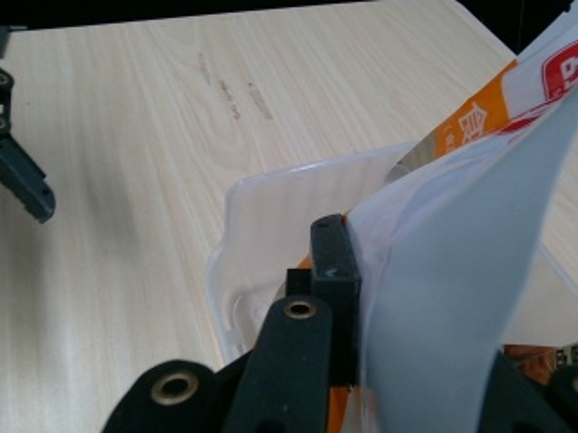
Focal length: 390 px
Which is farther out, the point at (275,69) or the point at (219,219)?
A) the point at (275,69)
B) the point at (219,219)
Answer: A
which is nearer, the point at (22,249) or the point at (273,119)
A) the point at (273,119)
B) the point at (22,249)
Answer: B
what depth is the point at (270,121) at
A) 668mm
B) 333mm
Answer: B
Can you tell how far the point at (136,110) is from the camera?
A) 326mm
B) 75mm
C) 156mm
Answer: A
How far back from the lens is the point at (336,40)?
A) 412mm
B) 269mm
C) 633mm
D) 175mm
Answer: A
